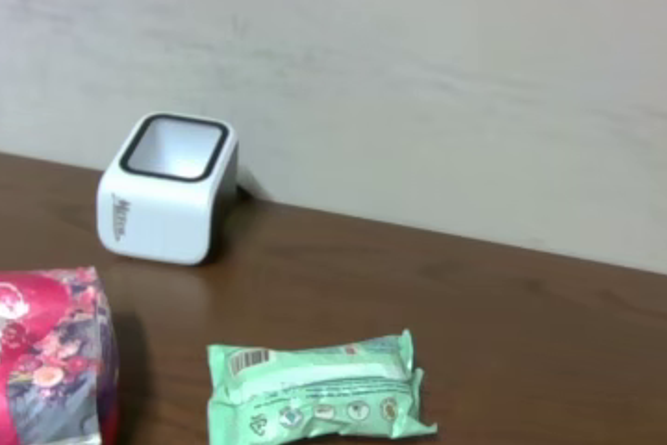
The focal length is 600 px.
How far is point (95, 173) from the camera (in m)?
0.607
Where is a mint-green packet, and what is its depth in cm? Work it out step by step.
Pixel: (293, 395)
Edges: (208, 410), (422, 371)
Span in the image = sqrt((422 - 208)^2 + (410 - 371)^2) = 218 px
Real span ≈ 12.4 cm
Depth = focal length * real span / span in the image = 600 * 12.4 / 218 = 34.1 cm
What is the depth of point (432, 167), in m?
0.584
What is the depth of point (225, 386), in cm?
33.3
